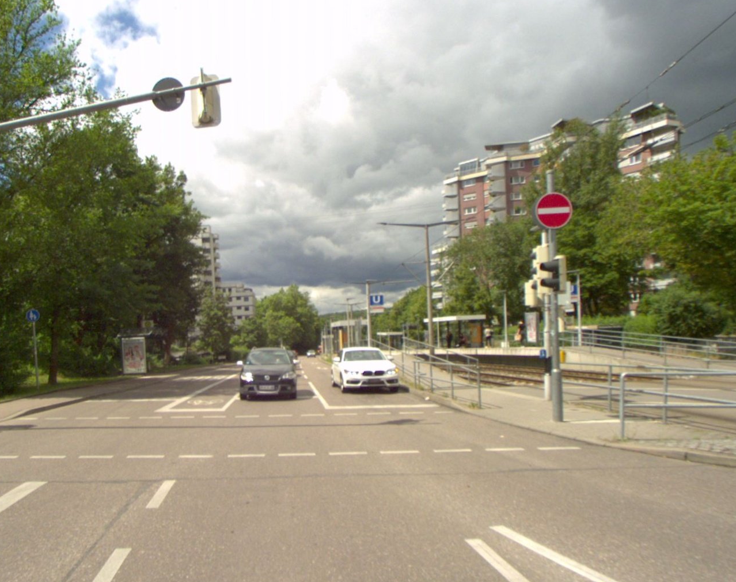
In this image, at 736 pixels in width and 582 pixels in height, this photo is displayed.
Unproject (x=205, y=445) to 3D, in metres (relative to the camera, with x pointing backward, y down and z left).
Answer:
(-8.12, 2.55, 2.74)

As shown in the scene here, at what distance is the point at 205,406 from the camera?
13530mm

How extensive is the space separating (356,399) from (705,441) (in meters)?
8.24

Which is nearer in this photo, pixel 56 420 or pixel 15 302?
pixel 56 420

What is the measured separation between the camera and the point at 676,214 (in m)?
30.6

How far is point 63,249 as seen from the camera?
17.5 meters

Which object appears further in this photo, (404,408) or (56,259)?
(56,259)

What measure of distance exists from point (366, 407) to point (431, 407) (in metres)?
1.54

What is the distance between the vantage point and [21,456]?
6.91 metres

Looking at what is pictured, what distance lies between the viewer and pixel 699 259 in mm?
33470

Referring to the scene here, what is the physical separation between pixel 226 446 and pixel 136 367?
73.4ft

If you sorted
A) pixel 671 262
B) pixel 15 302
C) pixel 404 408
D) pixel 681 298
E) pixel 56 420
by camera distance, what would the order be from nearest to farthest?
pixel 56 420
pixel 404 408
pixel 15 302
pixel 671 262
pixel 681 298

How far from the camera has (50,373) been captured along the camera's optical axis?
25366mm

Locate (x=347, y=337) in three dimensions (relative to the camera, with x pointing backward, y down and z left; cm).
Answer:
(-4341, 383, 216)

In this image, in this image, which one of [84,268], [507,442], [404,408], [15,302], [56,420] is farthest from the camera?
[84,268]

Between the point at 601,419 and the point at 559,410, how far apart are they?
137 centimetres

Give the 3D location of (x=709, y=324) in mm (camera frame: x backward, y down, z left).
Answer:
(-37126, 2370, -19823)

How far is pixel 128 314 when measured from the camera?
21.2m

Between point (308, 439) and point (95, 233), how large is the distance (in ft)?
55.7

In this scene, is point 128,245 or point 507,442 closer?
point 507,442

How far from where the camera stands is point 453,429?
9992mm

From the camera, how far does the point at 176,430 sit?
31.1ft

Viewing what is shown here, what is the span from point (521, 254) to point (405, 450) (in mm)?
64420
